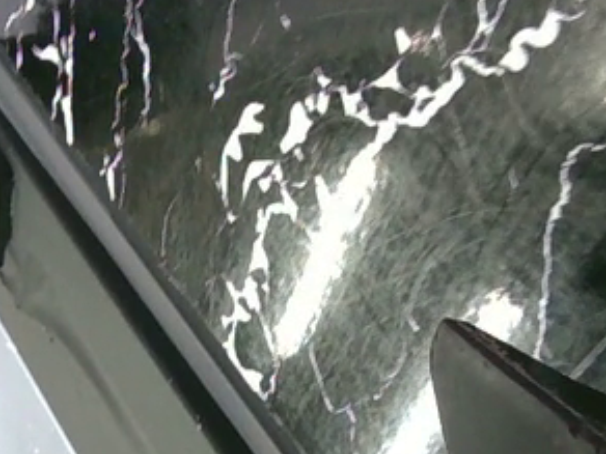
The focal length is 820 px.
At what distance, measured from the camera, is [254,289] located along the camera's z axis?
0.236 meters

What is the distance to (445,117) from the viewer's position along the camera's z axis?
16.5 cm

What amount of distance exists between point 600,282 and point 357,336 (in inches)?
2.76

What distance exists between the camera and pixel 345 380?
0.213 metres

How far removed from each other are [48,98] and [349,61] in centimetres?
17.2

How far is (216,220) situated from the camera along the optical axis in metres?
0.241

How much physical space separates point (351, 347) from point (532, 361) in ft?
0.288

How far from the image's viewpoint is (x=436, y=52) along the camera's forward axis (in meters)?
0.162

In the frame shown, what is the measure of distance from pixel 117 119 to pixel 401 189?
0.129 metres

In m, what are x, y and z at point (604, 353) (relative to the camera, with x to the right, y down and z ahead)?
(0.054, 0.023, 0.152)

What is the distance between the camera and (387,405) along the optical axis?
20.3 centimetres

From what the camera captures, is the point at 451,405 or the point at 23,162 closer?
the point at 451,405

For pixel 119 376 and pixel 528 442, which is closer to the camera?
pixel 528 442

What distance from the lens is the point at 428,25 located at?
0.163m

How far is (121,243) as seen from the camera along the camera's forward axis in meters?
0.302

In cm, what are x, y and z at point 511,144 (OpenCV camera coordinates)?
(3.8, -1.5, 15.6)

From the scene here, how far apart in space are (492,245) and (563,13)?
0.153 feet

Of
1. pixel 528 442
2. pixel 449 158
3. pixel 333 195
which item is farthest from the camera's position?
pixel 333 195

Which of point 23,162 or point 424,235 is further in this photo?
point 23,162

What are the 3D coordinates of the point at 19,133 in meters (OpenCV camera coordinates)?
(-0.129, -0.043, 0.360)

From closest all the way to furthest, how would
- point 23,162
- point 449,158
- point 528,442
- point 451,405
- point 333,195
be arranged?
1. point 528,442
2. point 451,405
3. point 449,158
4. point 333,195
5. point 23,162

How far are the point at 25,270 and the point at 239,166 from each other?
19.5 cm

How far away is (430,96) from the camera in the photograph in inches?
6.57
